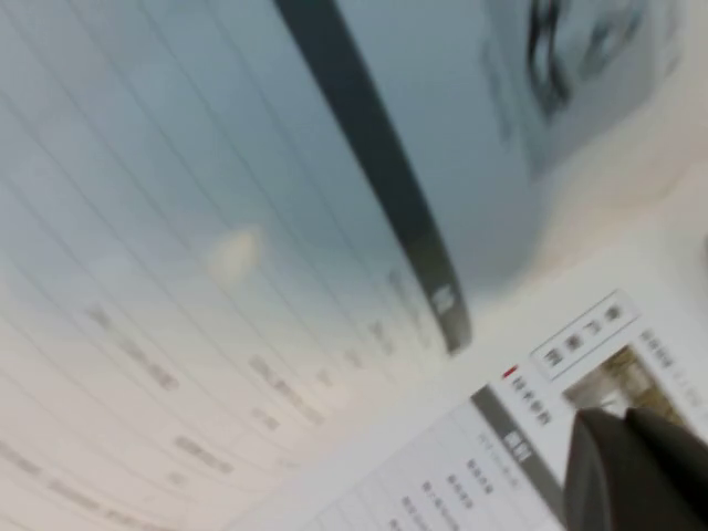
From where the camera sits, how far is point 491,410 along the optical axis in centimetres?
21.9

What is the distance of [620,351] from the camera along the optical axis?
218 mm

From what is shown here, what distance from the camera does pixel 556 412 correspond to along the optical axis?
217mm

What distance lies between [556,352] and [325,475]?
0.086 m

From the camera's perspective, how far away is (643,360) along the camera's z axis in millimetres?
216

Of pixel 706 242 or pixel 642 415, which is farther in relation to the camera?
pixel 706 242

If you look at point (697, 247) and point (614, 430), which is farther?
point (697, 247)

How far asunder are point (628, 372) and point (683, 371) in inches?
0.64

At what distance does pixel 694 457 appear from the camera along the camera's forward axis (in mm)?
97

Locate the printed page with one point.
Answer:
[221, 287]

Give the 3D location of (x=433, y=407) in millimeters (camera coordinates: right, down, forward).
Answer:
(27, 42, 221)

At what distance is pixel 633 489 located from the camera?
0.088 m

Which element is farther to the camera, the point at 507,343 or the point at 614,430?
the point at 507,343

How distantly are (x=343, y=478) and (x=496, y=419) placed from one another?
0.175ft

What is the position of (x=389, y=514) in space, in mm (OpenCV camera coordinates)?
(12, 75, 216)

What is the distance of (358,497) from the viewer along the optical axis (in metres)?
0.218

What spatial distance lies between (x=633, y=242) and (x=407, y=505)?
0.370ft

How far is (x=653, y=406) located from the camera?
21.4 centimetres
